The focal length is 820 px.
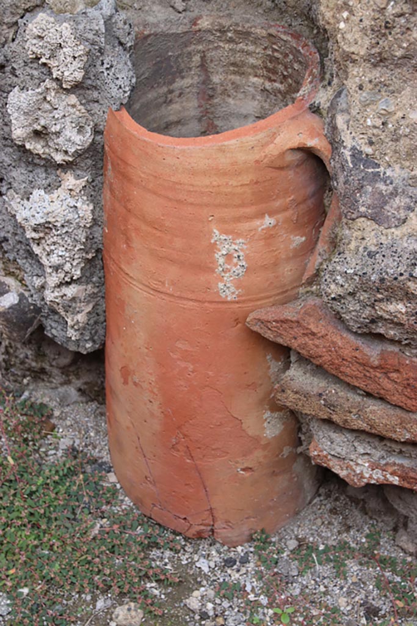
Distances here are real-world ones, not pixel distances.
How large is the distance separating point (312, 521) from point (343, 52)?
2.03 metres

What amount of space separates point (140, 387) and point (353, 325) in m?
0.94

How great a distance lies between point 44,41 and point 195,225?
2.79 feet

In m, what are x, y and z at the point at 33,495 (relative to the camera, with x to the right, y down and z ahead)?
(-0.75, 0.78, 3.51)

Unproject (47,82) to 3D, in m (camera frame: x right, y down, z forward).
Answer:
(-0.56, -0.81, 2.88)

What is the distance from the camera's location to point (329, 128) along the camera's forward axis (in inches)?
99.0

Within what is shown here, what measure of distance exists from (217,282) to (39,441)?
4.96 ft

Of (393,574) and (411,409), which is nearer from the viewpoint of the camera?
(411,409)

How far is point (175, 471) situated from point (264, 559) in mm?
530

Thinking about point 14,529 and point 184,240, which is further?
point 14,529

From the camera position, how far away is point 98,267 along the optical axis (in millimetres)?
3287

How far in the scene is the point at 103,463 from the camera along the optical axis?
3781 mm

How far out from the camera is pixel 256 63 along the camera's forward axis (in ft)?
10.3

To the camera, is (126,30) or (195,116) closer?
(126,30)

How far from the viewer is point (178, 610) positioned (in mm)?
3225

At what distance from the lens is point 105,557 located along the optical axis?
10.9ft

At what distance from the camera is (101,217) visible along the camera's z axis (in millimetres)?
3129

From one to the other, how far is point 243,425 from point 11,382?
139 centimetres

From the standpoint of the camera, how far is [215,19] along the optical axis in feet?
10.1

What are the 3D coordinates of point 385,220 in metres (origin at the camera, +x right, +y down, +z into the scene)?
(0.53, -0.28, 2.46)

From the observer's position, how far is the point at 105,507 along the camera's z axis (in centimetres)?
356
